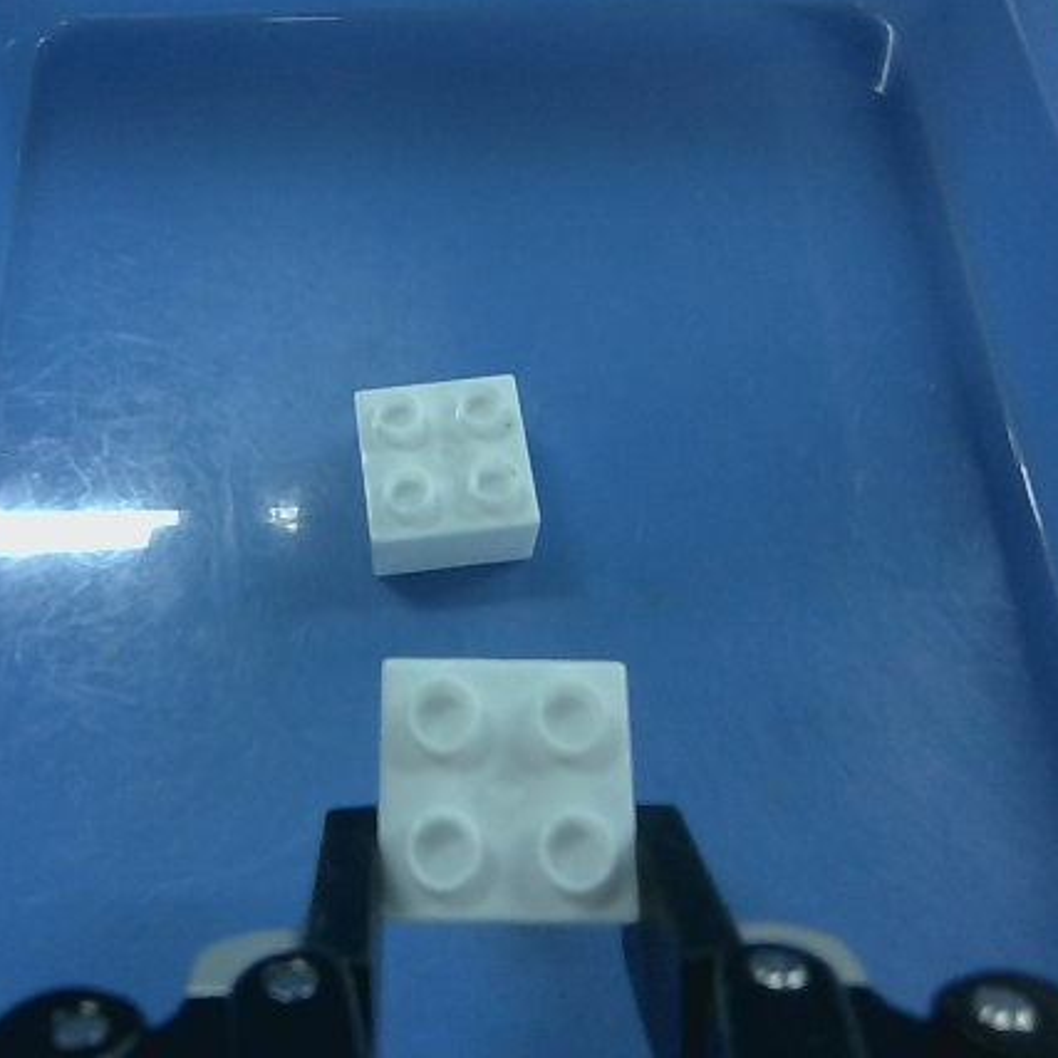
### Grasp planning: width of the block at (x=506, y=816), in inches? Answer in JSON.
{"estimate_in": 1.2}

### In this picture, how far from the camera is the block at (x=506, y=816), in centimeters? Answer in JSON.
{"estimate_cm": 14.4}

